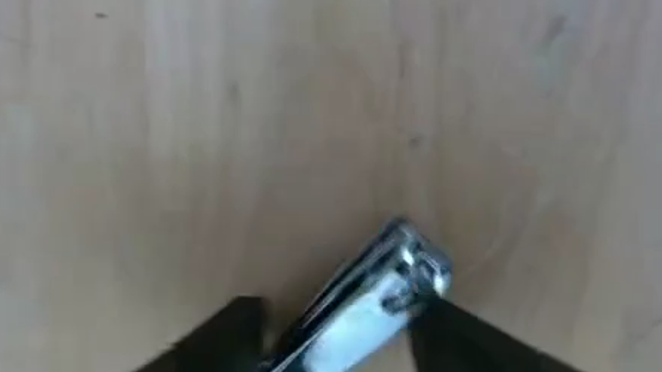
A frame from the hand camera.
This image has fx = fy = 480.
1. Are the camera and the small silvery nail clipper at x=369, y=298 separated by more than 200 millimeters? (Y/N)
N.
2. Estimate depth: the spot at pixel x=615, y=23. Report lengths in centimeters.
8.8 centimeters.
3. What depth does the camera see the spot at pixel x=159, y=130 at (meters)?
0.087 meters.
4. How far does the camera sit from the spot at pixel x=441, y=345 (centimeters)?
8.9 centimeters.
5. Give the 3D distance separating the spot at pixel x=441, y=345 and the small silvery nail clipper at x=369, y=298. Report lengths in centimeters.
1.5 centimeters.
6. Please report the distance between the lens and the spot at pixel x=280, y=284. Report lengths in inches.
3.8 inches.
